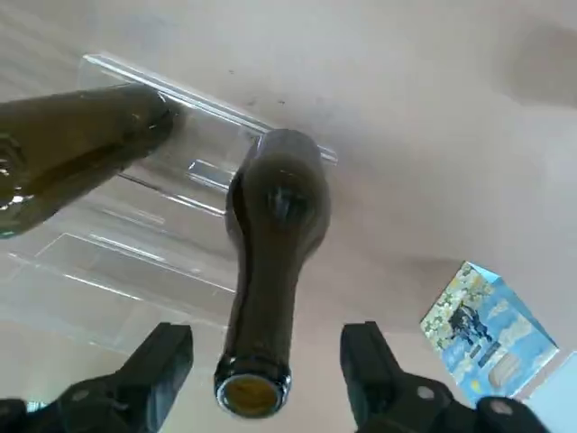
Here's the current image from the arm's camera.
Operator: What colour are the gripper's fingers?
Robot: Black.
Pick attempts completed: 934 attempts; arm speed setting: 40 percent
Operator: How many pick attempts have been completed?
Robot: 934 attempts.
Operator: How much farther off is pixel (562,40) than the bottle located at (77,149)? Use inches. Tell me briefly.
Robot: Something like 6 inches.
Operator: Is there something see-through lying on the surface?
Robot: Yes, a clear plastic rack or tray.
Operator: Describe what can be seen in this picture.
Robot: Two dark glass bottles are seen with a clear plastic rack or tray on a pale surface, one of them between the two gripper fingers. On the right is a small box with a colourful picture on it, and part of a light blue object shows at the edge.
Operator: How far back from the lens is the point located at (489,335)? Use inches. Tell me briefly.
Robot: It's 16 inches away.
